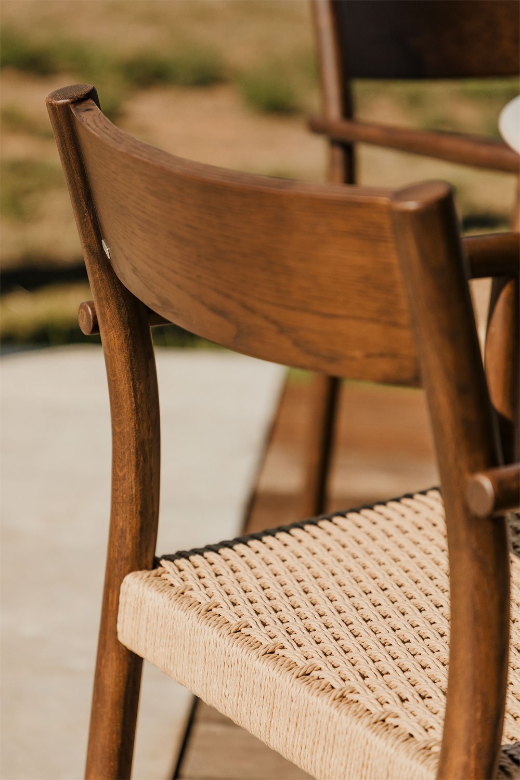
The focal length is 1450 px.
the curved wooden top rail at (254, 256) depth (meters): 1.46
the spot at pixel (272, 670) or the spot at pixel (390, 358) nearer camera: spot at pixel (390, 358)
camera range to the spot at pixel (199, 628) (meters): 1.83
